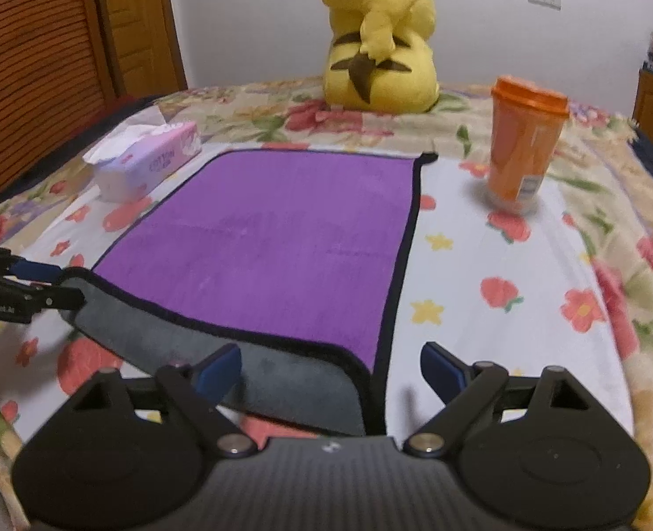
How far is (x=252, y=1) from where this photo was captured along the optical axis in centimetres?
127.4

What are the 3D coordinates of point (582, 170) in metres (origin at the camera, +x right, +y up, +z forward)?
(0.436, 0.165, 0.413)

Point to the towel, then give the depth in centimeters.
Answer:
(287,246), 28.1 centimeters

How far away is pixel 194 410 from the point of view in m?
0.067

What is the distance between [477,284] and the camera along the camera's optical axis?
238 millimetres

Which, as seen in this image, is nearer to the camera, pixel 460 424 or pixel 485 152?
pixel 460 424

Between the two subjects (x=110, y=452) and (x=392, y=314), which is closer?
(x=110, y=452)

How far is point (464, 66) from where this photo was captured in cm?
125.9

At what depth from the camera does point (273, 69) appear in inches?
61.31

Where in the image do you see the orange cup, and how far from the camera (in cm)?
(523,140), 24.7 cm

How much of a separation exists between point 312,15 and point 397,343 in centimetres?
170.3

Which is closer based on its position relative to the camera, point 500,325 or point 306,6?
point 500,325

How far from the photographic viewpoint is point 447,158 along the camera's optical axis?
437mm

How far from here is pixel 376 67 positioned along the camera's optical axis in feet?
1.717

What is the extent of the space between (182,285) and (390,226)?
190mm

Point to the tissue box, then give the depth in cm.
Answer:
(148, 167), 38.5 cm

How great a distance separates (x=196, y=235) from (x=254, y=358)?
17.3 centimetres

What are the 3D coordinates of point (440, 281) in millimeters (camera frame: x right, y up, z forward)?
(88, -12, 244)

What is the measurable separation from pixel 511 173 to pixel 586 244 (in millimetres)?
126

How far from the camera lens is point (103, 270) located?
278 mm

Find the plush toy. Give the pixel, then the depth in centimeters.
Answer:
(379, 52), 49.1 centimeters
